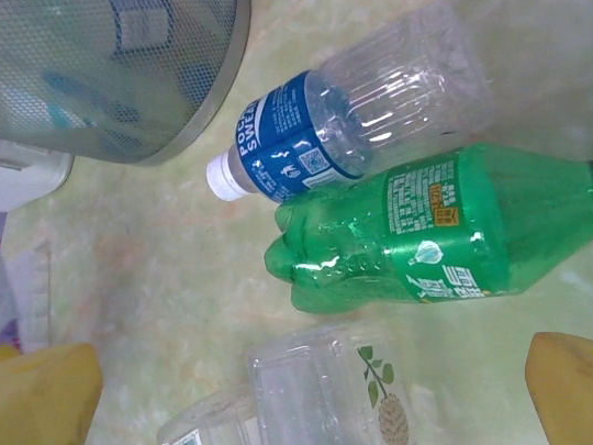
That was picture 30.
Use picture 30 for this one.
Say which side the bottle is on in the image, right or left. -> right
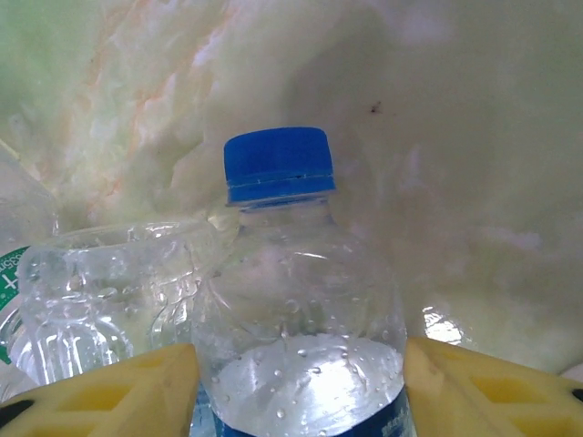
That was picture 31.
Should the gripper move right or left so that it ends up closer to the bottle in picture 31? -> left
